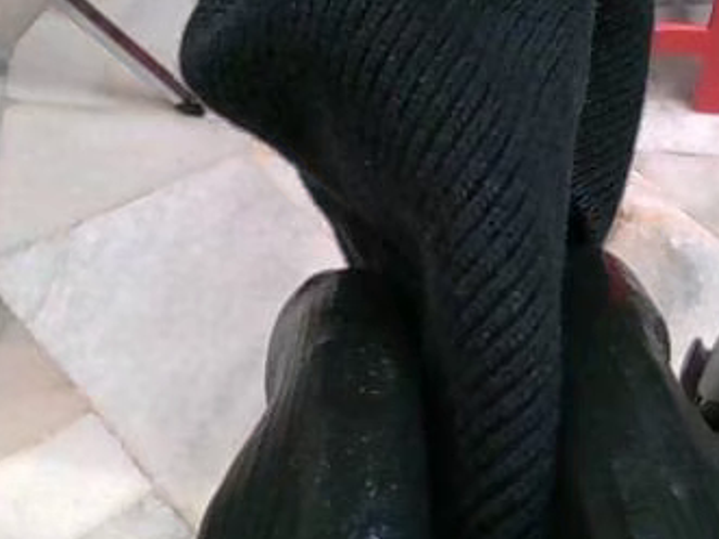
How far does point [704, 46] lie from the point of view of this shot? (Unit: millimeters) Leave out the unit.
963
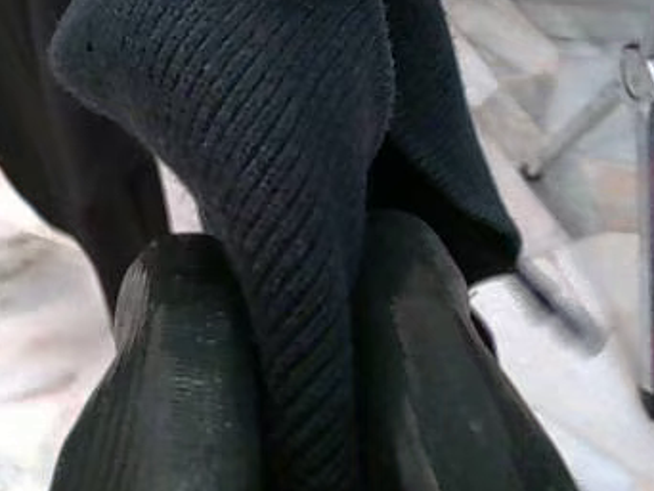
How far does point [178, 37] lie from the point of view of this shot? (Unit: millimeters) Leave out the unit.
66
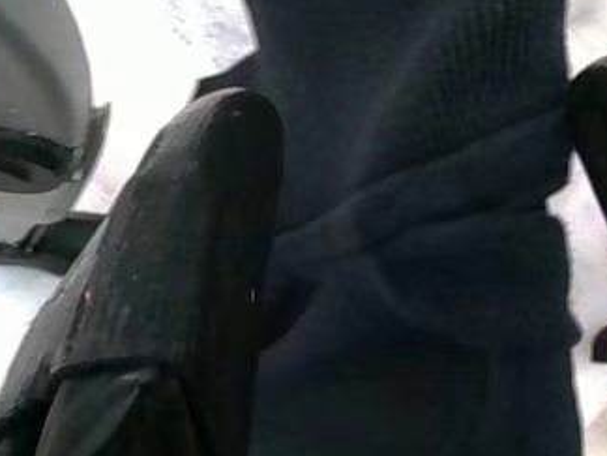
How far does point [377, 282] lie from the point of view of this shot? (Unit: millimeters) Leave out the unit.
101
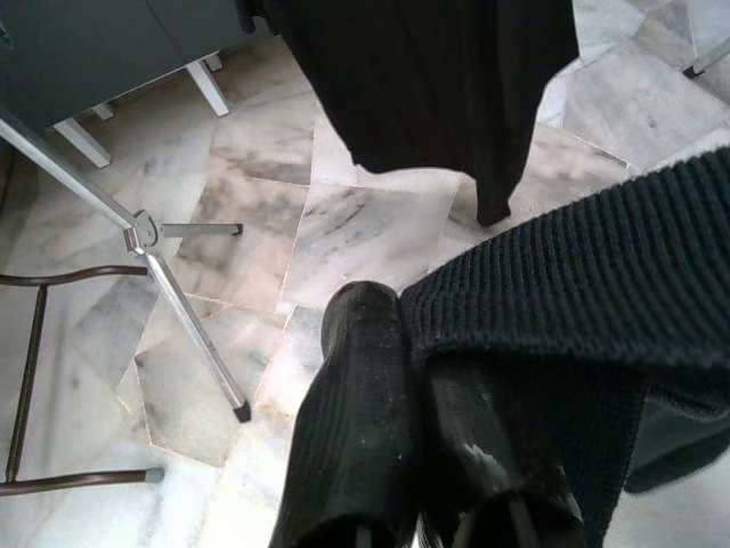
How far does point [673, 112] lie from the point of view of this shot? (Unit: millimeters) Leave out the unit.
902
